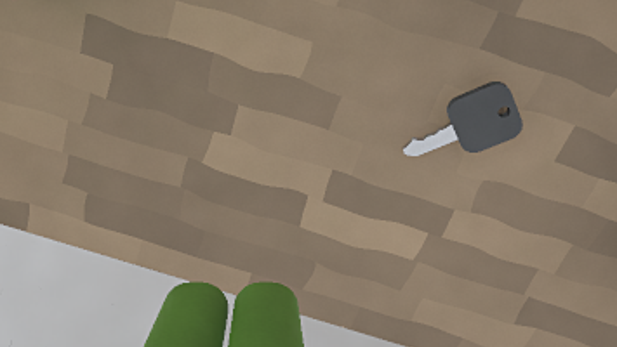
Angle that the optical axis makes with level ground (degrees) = 63
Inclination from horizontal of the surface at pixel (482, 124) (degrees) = 0
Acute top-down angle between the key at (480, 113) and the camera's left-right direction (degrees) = 26
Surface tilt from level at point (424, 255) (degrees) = 0
